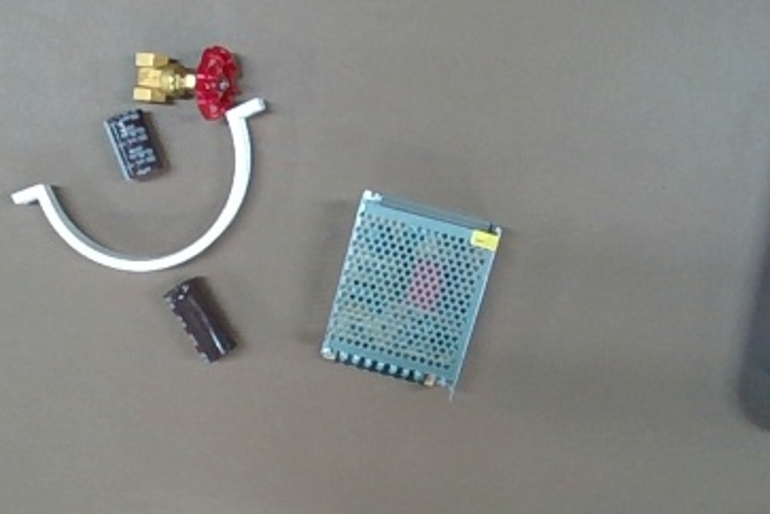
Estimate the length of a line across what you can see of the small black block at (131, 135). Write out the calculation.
Actual span: about 4.8 cm
Endpoints: (123, 113), (148, 176)
Span in pixels = sqrt((148 - 123)^2 + (176 - 113)^2) = 68 px
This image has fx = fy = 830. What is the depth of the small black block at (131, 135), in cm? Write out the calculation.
Distance from the camera = focal length * actual span / span in pixels = 830 * 4.8 / 68 = 58.6 cm
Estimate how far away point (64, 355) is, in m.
0.65
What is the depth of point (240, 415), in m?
0.64
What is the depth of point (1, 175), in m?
0.63
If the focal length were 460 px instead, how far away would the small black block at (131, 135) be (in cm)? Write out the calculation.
Distance from the camera = focal length * actual span / span in pixels = 460 * 4.8 / 68 = 32.5 cm
